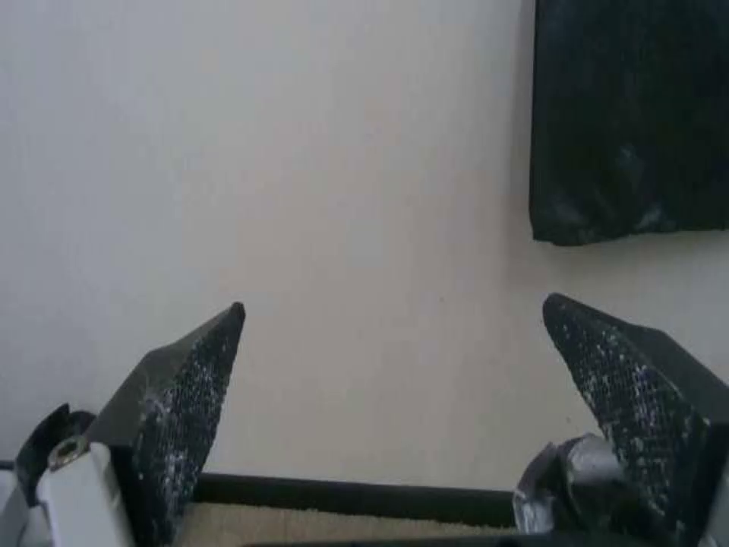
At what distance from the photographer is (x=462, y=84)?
446mm

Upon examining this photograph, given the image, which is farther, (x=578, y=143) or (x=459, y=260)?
(x=459, y=260)

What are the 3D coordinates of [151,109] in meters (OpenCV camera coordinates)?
(-0.302, -0.177, 0.513)

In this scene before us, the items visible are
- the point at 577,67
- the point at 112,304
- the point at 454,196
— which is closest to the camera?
the point at 577,67

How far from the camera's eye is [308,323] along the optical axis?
59.8cm

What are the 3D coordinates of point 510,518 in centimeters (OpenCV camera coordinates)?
(24.9, 31.3, 63.5)

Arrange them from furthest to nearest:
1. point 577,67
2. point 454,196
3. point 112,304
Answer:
point 112,304 > point 454,196 > point 577,67

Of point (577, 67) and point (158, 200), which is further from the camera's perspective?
point (158, 200)

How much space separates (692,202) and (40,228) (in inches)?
36.60

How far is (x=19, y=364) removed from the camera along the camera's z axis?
0.730m

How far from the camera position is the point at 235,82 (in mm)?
485

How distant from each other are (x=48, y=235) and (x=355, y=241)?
52.5 centimetres

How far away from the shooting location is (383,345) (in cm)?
58.9

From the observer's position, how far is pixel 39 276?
2.116 ft

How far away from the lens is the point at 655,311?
0.503 m

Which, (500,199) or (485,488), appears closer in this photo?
(500,199)

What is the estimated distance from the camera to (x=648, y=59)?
0.363m

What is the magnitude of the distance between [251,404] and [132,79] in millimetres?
433

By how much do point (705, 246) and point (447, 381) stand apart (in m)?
0.359

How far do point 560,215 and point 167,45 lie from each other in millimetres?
522

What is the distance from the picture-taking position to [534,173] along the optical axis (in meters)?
0.421

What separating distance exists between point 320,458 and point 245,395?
0.165 meters

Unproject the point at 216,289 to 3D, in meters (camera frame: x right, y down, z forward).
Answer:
(-0.245, 0.016, 0.603)
